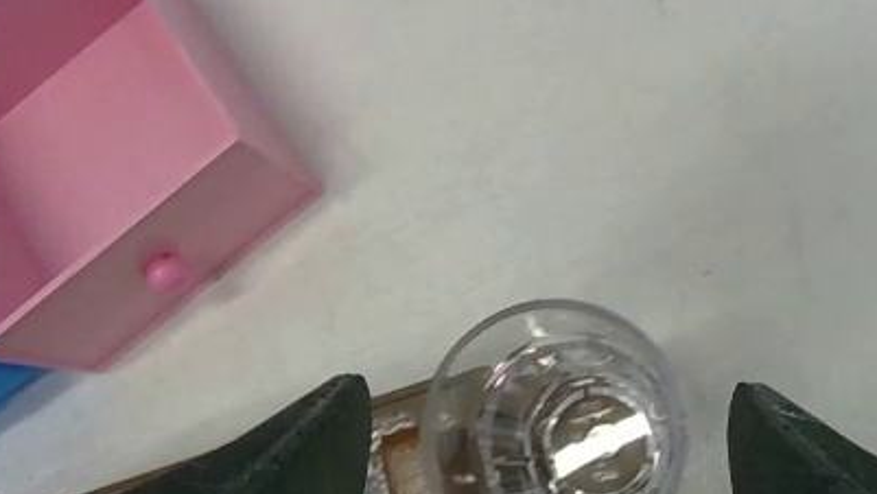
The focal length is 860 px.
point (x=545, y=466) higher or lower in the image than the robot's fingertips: lower
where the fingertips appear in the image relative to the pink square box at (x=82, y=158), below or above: below
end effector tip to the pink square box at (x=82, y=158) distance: 41.0 cm
